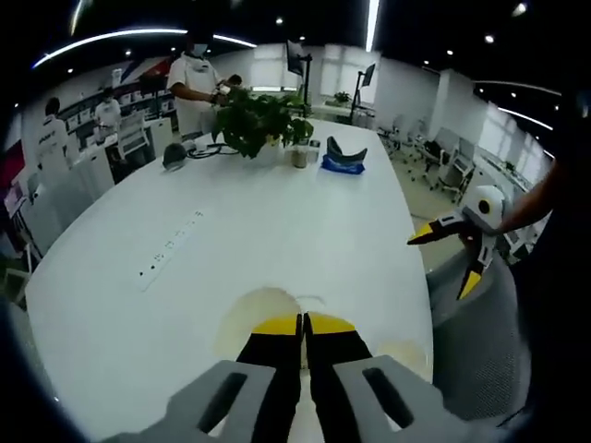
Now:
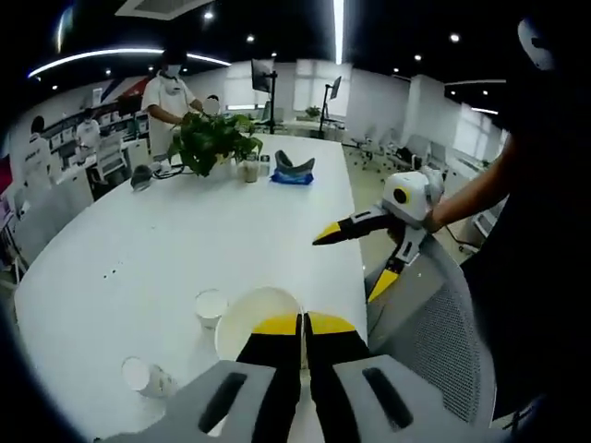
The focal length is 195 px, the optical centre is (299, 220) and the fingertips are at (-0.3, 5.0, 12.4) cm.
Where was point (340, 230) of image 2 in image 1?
[432, 231]
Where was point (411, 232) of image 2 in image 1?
[486, 238]
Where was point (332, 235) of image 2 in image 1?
[425, 236]
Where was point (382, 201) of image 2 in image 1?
[464, 208]
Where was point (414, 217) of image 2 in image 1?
[491, 226]
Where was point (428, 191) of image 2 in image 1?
[504, 205]
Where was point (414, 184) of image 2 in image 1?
[495, 197]
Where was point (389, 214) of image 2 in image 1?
[468, 220]
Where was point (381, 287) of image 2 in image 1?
[469, 287]
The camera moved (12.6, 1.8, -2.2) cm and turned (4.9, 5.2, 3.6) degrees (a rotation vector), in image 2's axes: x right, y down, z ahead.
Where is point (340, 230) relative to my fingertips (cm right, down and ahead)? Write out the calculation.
Same point in image 1: (432, 231)
Lens distortion: too large to triangulate
Depth by eye ≈ 28.9 cm
Right of the camera = (x − centre x) × depth / focal length = (340 − 299) × 28.9 / 195 = 6.1 cm
Down from the camera = (y − centre y) × depth / focal length = (230 − 220) × 28.9 / 195 = 1.5 cm
Offset = (right, down, depth) − fingertips = (6.1, 1.5, 28.9) − (-0.3, 5.0, 12.4) = (6.4, -3.5, 16.5) cm
Between the fingers? no
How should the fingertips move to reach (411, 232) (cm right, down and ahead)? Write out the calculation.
Same point in image 1: (486, 238)
Lens distortion: too large to triangulate
Depth by eye ≈ 24.6 cm
Right of the camera ≈ 15.9 cm
Down from the camera ≈ 1.6 cm
Offset = (right, down, depth) − fingertips = (15.9, 1.6, 24.6) − (-0.3, 5.0, 12.4) = (16.2, -3.4, 12.2) cm
Between the fingers? no
